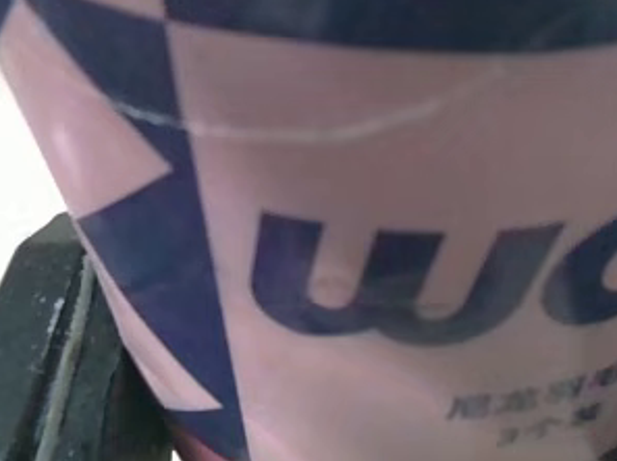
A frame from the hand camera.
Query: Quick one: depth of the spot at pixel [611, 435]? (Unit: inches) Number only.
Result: 2.6
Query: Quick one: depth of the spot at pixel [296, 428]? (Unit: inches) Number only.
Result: 2.3
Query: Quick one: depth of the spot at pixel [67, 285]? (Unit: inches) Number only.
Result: 2.7
